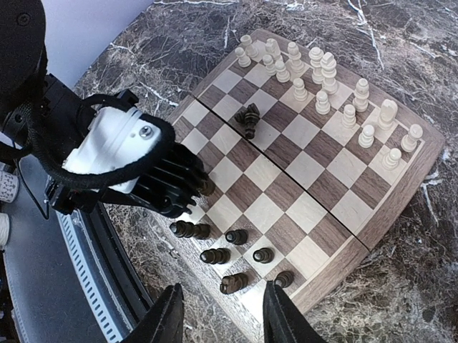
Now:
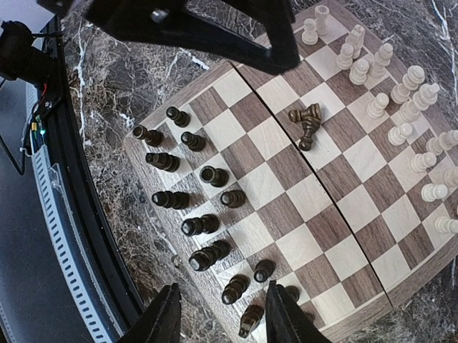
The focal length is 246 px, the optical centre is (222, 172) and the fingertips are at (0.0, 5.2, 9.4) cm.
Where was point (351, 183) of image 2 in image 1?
[293, 152]
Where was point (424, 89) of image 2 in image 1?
[321, 60]
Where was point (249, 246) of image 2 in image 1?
[224, 222]
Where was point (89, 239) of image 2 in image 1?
[106, 258]
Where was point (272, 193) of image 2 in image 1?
[234, 177]
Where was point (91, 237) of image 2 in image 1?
[107, 257]
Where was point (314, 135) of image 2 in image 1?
[255, 126]
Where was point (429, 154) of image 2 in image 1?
[348, 107]
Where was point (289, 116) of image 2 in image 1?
[235, 118]
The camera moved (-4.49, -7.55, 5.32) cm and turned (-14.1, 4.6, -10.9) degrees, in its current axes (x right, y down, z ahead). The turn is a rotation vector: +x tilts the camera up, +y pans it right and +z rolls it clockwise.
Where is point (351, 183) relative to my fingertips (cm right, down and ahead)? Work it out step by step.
Same point in image 1: (293, 152)
Lens distortion: significant, but it mostly cancels in the depth
Corrected for the turn = (293, 152) rotated by (14.1, -4.6, 10.9) degrees = (283, 103)
Disparity in y = 103 − 183 = -80 px
Pixels from centre = 103 − 172 = -69 px
Depth = (focal length × move down − pixels from centre × move ahead) ÷ disparity = (246 × (-7.55) − (-69) × 5.32) ÷ (-80) = (-1857.3 − (-367.08)) ÷ (-80) = -1490.22 ÷ (-80) = 18.6 cm
Right of the camera ≈ 10.8 cm
Down from the camera ≈ 0.9 cm
Offset = (right, down, depth) − fingertips = (10.8, 0.9, 18.6) − (0.0, 5.2, 9.4) = (10.8, -4.3, 9.2) cm
Would the fingertips close on that exact spot? no
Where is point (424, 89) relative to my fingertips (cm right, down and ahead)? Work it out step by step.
Same point in image 1: (321, 60)
Lens distortion: too large to triangulate
Depth by eye ≈ 13.1 cm
Right of the camera ≈ 14.8 cm
Down from the camera ≈ -6.1 cm
Offset = (right, down, depth) − fingertips = (14.8, -6.1, 13.1) − (0.0, 5.2, 9.4) = (14.8, -11.3, 3.7) cm
Would the fingertips close on that exact spot? no
